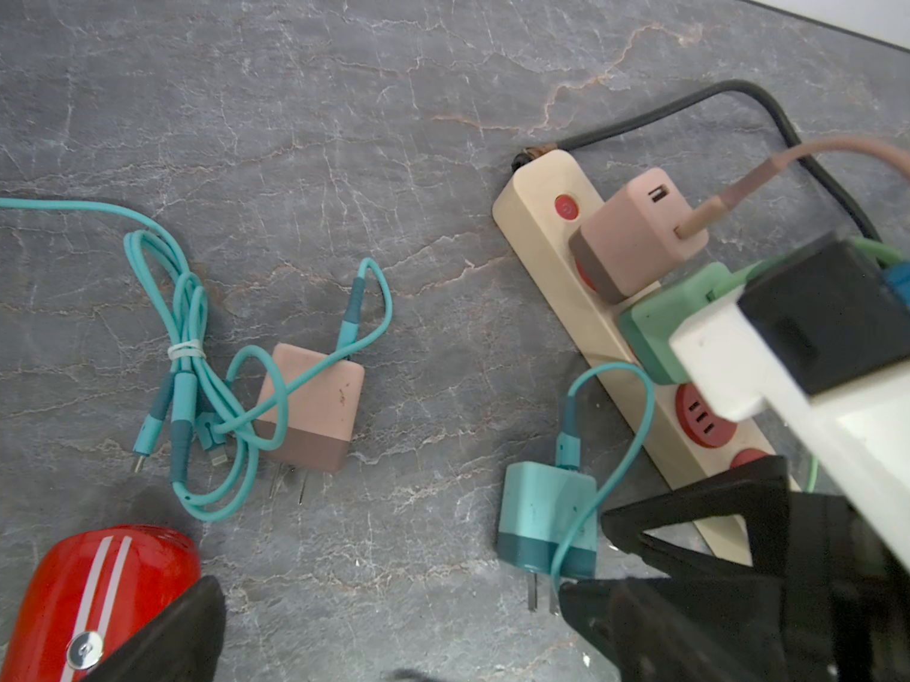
1. Does moving the gripper forward 0.18m result in the fingertips passing the blue rounded socket block at <549, 495>?
(A) No
(B) Yes
(B)
2. Ignoring left and right, is the wooden power strip at <529, 220> up or down from the blue rounded socket block at <549, 495> in the picture?
(A) up
(B) down
(A)
3. In the camera image, which side of the hand is the blue rounded socket block at <549, 495> on: right or left?
(A) right
(B) left
(A)
4. Quick check: is the wooden power strip at <529, 220> to the left of the end effector?
(A) Yes
(B) No
(B)
